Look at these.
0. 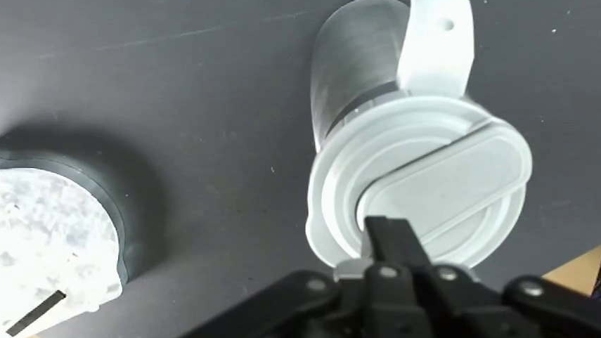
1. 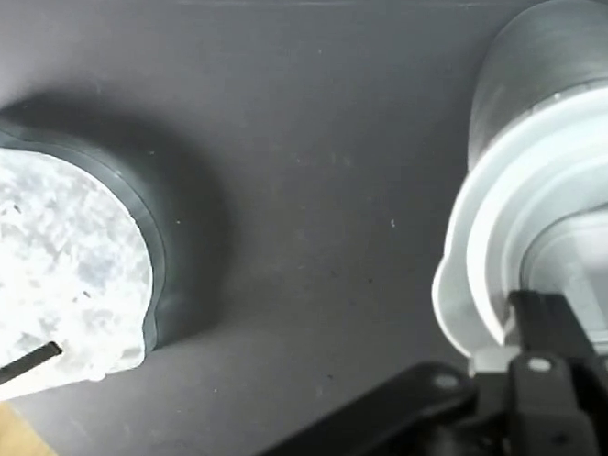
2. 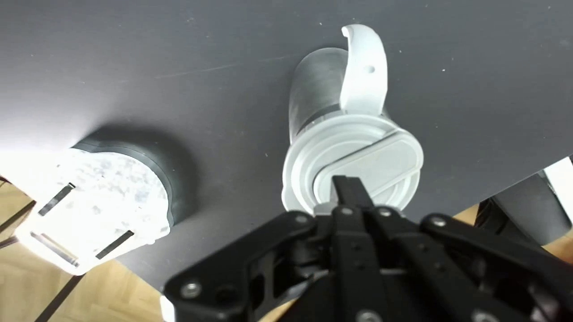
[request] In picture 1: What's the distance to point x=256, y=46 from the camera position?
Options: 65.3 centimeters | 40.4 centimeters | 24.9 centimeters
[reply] 40.4 centimeters
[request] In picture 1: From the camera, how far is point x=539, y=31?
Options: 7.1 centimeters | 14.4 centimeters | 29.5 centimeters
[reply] 29.5 centimeters
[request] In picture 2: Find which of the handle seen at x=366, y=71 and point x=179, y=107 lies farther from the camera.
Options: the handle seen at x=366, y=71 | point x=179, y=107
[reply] point x=179, y=107
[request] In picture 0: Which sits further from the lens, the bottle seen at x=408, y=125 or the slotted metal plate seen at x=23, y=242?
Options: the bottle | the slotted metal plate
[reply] the slotted metal plate
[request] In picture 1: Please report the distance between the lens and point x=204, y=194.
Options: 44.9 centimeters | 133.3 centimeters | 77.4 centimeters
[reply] 44.9 centimeters
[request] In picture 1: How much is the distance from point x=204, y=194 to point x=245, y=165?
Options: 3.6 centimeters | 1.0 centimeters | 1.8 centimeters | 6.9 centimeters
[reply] 3.6 centimeters
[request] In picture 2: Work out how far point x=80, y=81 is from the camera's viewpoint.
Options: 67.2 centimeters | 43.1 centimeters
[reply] 43.1 centimeters
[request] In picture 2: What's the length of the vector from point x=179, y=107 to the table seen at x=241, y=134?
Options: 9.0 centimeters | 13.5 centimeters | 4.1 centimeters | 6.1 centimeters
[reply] 9.0 centimeters
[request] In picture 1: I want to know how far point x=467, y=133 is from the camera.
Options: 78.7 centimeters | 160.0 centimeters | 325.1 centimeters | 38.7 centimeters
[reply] 38.7 centimeters
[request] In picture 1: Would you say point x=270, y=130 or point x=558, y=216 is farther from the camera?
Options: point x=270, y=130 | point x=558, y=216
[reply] point x=270, y=130
